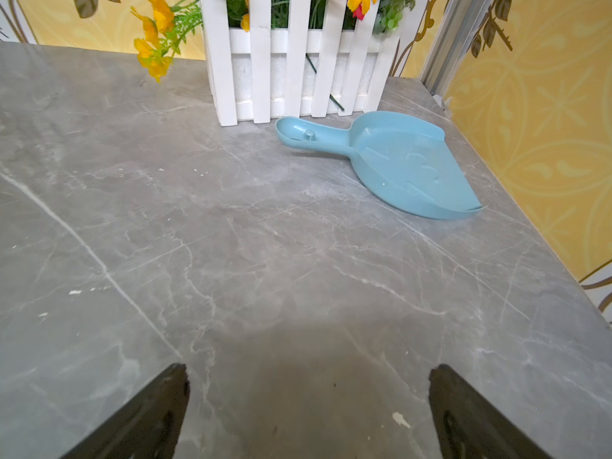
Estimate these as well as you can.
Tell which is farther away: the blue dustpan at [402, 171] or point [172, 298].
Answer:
the blue dustpan at [402, 171]
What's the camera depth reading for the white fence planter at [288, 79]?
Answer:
27.4 cm
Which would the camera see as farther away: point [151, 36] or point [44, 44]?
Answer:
point [44, 44]
